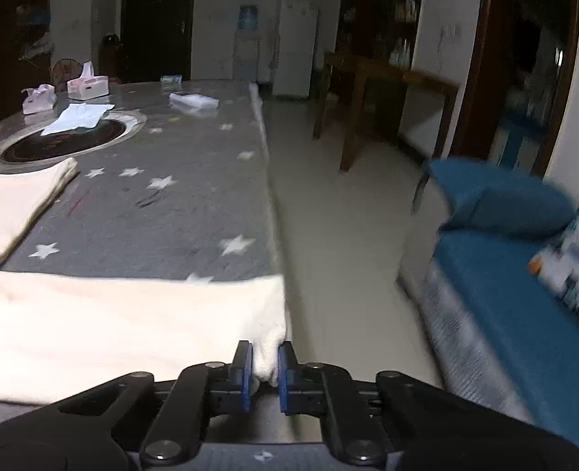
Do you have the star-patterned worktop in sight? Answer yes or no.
Yes.
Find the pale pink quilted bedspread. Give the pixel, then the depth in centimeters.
Pale pink quilted bedspread not found.
